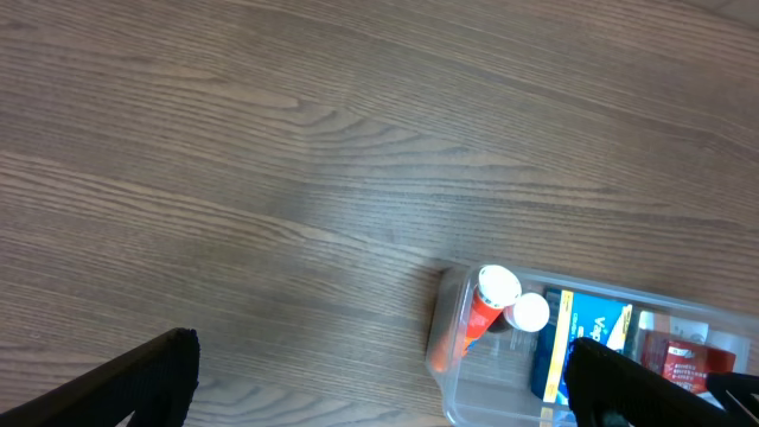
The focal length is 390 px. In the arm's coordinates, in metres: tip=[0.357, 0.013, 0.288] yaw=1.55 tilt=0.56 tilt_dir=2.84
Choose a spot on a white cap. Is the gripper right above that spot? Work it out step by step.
White cap: pixel (528, 313)
Spot straight below the gripper: (328, 271)
Gap right in the picture: about 0.148 m
Gap up in the picture: about -0.025 m
Picture right, in the arm's axes = (cos(yaw), sin(yaw)) = (cos(1.55), sin(1.55)) = (0.021, 1.000)
Picture up, in the arm's axes = (-sin(yaw), cos(yaw)) = (-1.000, 0.021)
Move = gap right * picture right + gap up * picture up = 0.148 * (0.021, 1.000) + (-0.025) * (-1.000, 0.021) = (0.028, 0.147) m
Target = tip + move = (0.357, 0.013) + (0.028, 0.147) = (0.385, 0.160) m
Length of the move = sqrt(0.028^2 + 0.147^2) = 0.150 m
Lined up (within 0.02 m)? 0.150 >= 0.02, so no
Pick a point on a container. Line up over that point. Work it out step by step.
Container: pixel (483, 380)
Spot straight below the gripper: (328, 271)
Gap right in the picture: about 0.163 m
Gap up in the picture: about -0.114 m
Picture right, in the arm's axes = (cos(yaw), sin(yaw)) = (cos(1.55), sin(1.55)) = (0.021, 1.000)
Picture up, in the arm's axes = (-sin(yaw), cos(yaw)) = (-1.000, 0.021)
Move = gap right * picture right + gap up * picture up = 0.163 * (0.021, 1.000) + (-0.114) * (-1.000, 0.021) = (0.117, 0.161) m
Target = tip + move = (0.357, 0.013) + (0.117, 0.161) = (0.474, 0.174) m
Length of the move = sqrt(0.117^2 + 0.161^2) = 0.199 m
Already lined up (within 0.02 m)? 0.199 >= 0.02, so no
